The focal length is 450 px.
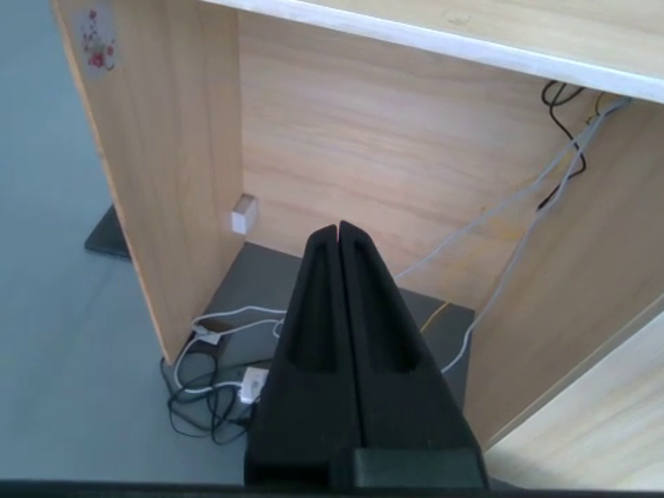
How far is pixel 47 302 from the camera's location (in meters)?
1.219

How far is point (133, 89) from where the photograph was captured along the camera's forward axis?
2.228ft

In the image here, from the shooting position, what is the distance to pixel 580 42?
430mm

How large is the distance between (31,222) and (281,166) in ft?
2.756

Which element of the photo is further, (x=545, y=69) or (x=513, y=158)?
(x=513, y=158)

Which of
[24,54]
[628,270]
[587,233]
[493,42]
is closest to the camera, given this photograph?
[493,42]

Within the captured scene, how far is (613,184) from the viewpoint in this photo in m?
0.777

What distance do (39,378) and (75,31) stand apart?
2.972 feet

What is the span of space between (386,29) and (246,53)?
2.168 feet

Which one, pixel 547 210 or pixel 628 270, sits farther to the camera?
pixel 547 210

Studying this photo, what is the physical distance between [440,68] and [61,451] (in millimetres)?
1158

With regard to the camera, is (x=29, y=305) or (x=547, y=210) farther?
(x=29, y=305)

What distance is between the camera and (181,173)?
2.953 feet

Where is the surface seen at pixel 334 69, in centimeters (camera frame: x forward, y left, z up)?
(97.2, -0.4, 37.7)

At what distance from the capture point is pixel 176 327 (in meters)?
1.101

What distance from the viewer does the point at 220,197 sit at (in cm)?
113.0

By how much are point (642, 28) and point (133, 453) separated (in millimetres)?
1151

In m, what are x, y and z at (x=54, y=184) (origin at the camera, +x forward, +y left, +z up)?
(1.482, 0.927, 0.215)

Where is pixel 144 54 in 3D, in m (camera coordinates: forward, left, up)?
(0.683, 0.284, 0.295)

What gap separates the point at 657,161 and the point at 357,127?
573 millimetres

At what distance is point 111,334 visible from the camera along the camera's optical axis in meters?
1.185

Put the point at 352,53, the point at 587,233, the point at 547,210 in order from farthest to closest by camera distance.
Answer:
the point at 547,210 > the point at 352,53 > the point at 587,233

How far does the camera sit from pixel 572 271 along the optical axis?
0.829 metres
